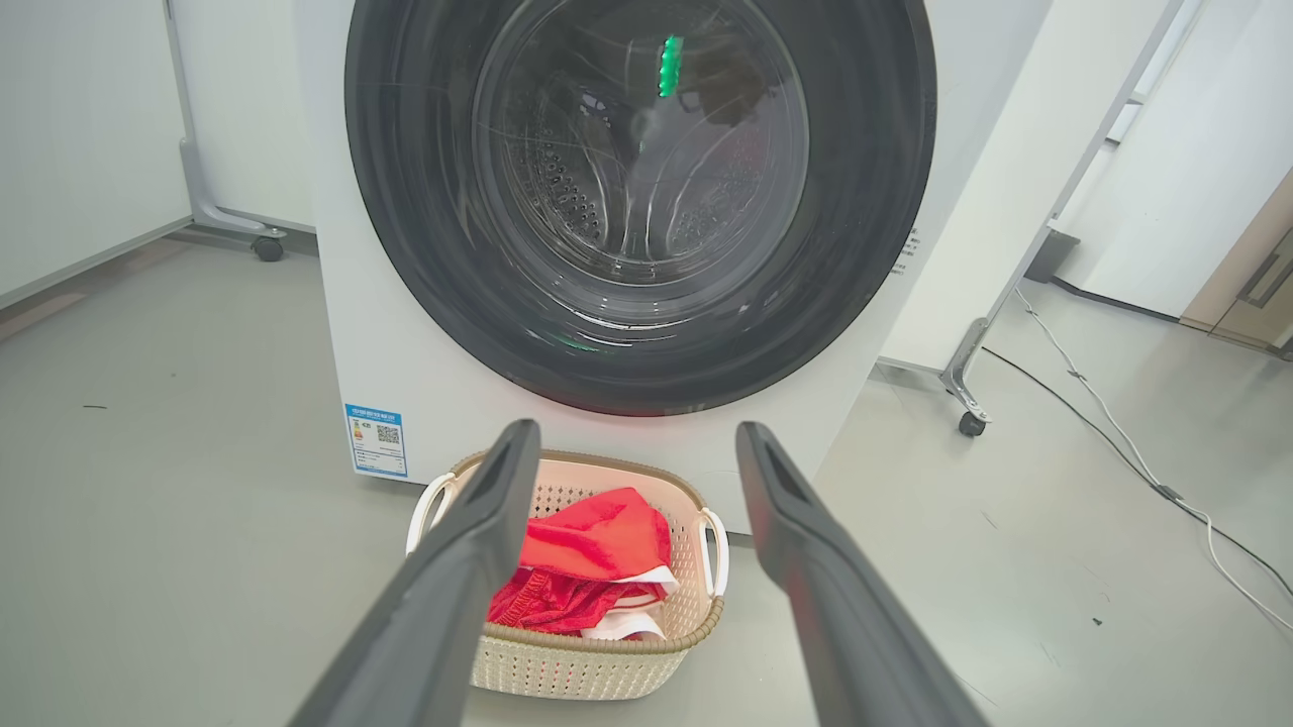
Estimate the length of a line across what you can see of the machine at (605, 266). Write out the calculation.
True size ~ 60.0 cm
Opposite edges: (322, 266), (919, 266)
Size in pixels = 919 - 322 = 597 px
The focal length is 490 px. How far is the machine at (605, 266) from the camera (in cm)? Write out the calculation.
Depth = focal length * true size / size in pixels = 490 * 60.0 / 597 = 49.2 cm
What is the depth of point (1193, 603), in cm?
76.8
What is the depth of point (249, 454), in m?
0.593
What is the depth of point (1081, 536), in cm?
85.3
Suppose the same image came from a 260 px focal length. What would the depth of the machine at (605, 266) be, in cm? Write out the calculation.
Depth = focal length * true size / size in pixels = 260 * 60.0 / 597 = 26.1 cm
